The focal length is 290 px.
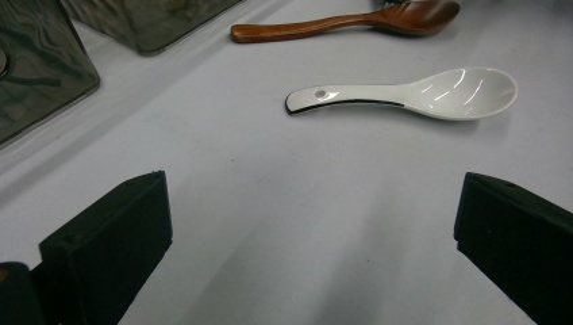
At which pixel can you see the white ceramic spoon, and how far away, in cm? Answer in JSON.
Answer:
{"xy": [411, 94], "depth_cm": 17.7}

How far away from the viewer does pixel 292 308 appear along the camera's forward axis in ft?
0.377

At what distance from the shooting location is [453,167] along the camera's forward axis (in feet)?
0.532

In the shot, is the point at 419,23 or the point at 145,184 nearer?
the point at 145,184

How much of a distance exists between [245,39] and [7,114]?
142mm

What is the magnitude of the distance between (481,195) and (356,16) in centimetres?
19.4

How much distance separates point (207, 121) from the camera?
0.168 m

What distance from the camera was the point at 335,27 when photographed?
224mm

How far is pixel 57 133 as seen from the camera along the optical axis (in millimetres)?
155

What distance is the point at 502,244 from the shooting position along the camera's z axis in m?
0.069

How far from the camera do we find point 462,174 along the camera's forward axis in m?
0.160

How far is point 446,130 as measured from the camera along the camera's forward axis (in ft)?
0.585

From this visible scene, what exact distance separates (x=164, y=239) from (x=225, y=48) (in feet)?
0.543

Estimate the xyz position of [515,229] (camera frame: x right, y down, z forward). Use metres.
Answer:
(0.051, 0.015, 0.065)

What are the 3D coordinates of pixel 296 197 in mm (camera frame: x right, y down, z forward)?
(5, 17, 144)

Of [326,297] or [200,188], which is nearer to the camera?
[326,297]

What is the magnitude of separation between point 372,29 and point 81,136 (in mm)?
219

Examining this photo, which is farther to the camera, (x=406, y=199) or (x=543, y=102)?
(x=543, y=102)
